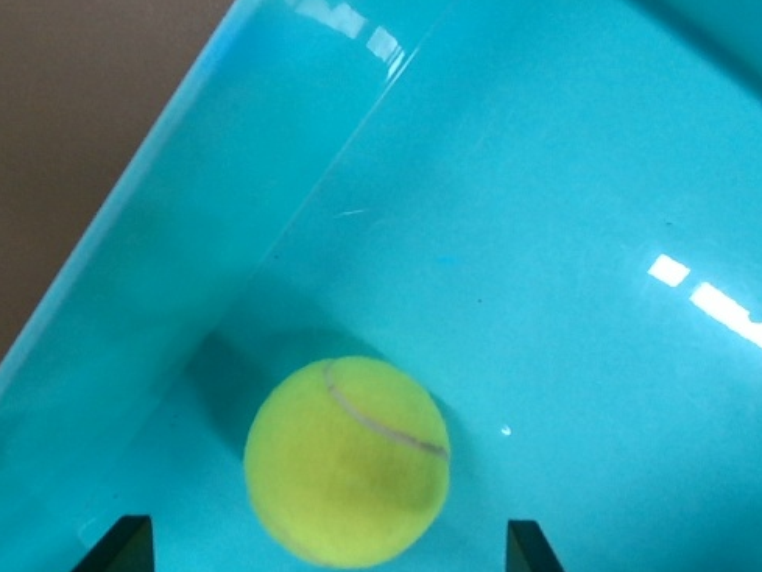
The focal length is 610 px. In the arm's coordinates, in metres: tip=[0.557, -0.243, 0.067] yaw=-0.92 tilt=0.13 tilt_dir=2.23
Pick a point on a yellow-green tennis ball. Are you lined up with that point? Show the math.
Yellow-green tennis ball: at (348, 462)
Where the gripper would land: (350, 494)
Error right in the picture: about 0.000 m
Error up in the picture: about 0.010 m
Picture right, in the arm's axes = (cos(yaw), sin(yaw)) = (cos(-0.92), sin(-0.92)) = (0.606, -0.796)
Picture up, in the arm's axes = (-sin(yaw), cos(yaw)) = (0.796, 0.606)
Move = error right * picture right + error up * picture up = 0.000 * (0.606, -0.796) + 0.010 * (0.796, 0.606) = (0.008, 0.006) m
New position = tip + move = (0.557, -0.243) + (0.008, 0.006) = (0.565, -0.237) m
Length of the move = sqrt(0.008^2 + 0.006^2) = 0.010 m
Lined up (within 0.02 m)? 0.010 < 0.02, so yes
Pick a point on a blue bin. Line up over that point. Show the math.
Blue bin: at (170, 273)
Where the gripper would land: (350, 494)
Error right in the picture: about -0.047 m
Error up in the picture: about 0.071 m
Picture right, in the arm's axes = (cos(yaw), sin(yaw)) = (cos(-0.92), sin(-0.92)) = (0.606, -0.796)
Picture up, in the arm's axes = (-sin(yaw), cos(yaw)) = (0.796, 0.606)
Move = error right * picture right + error up * picture up = -0.047 * (0.606, -0.796) + 0.071 * (0.796, 0.606) = (0.028, 0.080) m
New position = tip + move = (0.557, -0.243) + (0.028, 0.080) = (0.585, -0.163) m
Length of the move = sqrt(0.028^2 + 0.080^2) = 0.085 m
Lined up before moving (within 0.02 m)? 0.085 >= 0.02, so no
